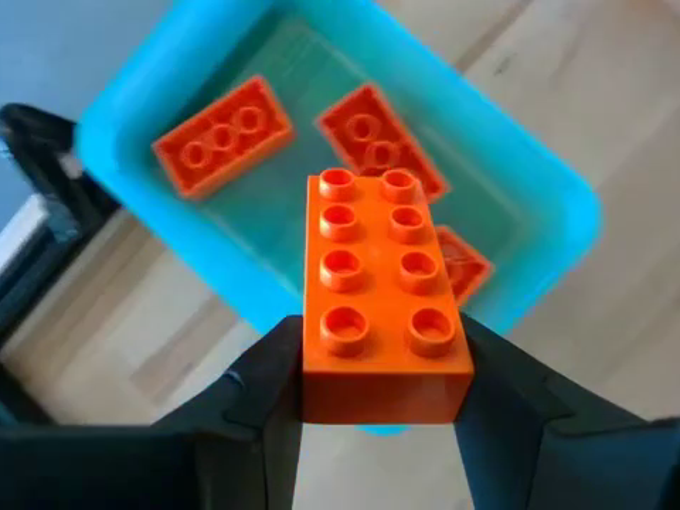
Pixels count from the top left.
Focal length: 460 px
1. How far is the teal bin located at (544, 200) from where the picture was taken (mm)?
Its depth is about 204 mm.
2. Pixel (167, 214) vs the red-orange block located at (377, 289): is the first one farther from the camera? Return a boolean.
true
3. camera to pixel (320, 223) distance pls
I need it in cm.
Approximately 10.7 cm.
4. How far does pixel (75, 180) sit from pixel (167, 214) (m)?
Around 0.068 m.
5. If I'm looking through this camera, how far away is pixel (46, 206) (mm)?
It's 227 mm away.
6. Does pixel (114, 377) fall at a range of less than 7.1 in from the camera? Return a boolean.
false
